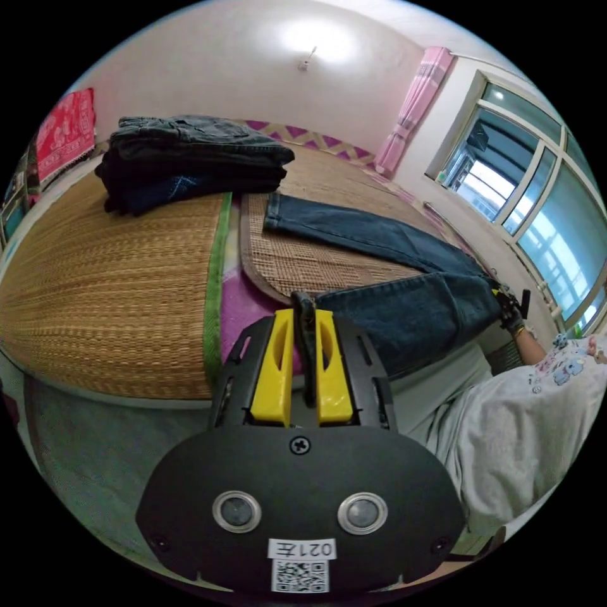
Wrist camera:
> What is the distance between the camera and the spot at pixel x=420, y=385 (centimeters)?
37.4 cm.
> Is the spot at pixel x=269, y=308 more remote from the camera than the spot at pixel x=403, y=305? Reply YES or NO.
NO.
> depth of the spot at pixel x=148, y=277
Answer in centimeters.
15.3 cm.
> Distance of the spot at pixel x=191, y=236 from the lens (centimeters)?
20.6 cm.
> Distance from the spot at pixel x=233, y=214 to the spot at pixel x=349, y=282 (centimeters)?
24.6 cm.
> dist the spot at pixel x=403, y=305 to the spot at pixel x=191, y=236 (centimeters)?
34.3 cm.
> Is the separation between the spot at pixel x=349, y=282 and the camera under 54 cm? Reply YES or NO.
YES.
